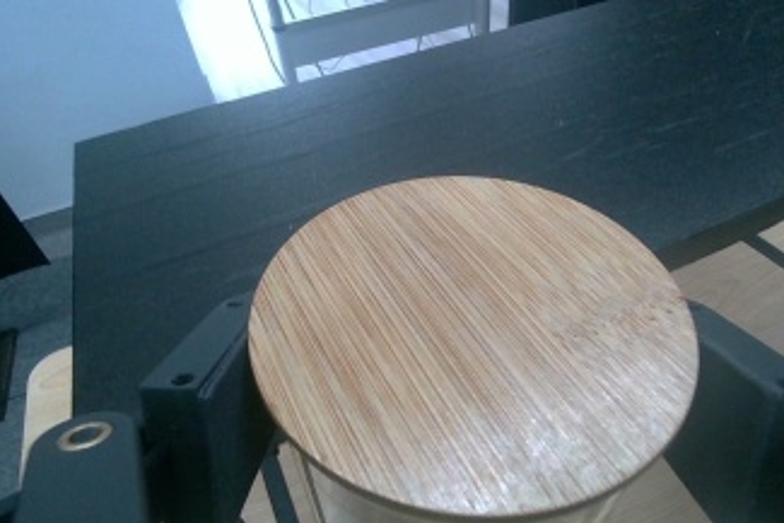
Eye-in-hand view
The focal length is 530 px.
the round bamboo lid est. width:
5.5 centimetres
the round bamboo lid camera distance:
6.5 centimetres
